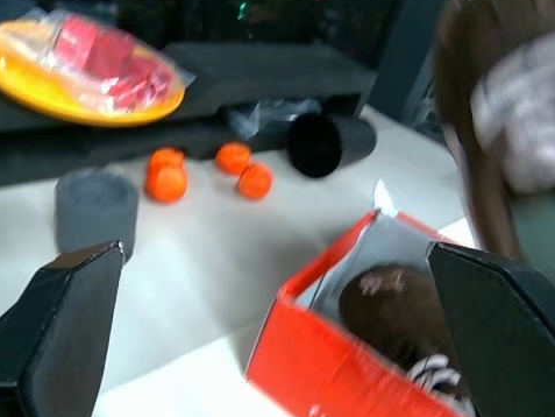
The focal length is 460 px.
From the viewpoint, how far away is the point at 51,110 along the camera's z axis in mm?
369

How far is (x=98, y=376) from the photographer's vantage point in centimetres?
8.4

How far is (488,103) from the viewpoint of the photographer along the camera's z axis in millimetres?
219

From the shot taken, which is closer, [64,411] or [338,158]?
[64,411]

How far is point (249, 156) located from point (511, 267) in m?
0.459

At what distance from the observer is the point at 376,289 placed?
331 mm

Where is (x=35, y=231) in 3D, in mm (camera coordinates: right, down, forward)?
(-202, 19, 367)

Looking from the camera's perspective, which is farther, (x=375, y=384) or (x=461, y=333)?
(x=375, y=384)

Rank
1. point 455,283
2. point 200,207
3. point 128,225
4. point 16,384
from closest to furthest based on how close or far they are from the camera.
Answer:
point 16,384, point 455,283, point 128,225, point 200,207

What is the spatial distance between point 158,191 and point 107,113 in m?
0.085

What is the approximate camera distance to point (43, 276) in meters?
0.076

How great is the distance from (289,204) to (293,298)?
0.241m

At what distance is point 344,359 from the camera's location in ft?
0.823

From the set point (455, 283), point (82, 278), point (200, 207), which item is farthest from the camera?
point (200, 207)

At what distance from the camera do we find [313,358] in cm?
26.2

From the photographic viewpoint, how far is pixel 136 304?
334 millimetres

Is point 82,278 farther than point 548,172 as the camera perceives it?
No

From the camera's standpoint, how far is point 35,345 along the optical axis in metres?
0.061

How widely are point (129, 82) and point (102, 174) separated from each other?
0.112m

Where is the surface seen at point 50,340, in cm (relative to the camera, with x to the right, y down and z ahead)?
(-3.3, 1.9, 6.4)

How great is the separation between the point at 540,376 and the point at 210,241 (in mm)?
367

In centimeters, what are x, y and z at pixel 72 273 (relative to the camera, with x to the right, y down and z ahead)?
(-3.5, 1.1, 7.6)

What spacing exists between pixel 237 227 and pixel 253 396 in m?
0.190
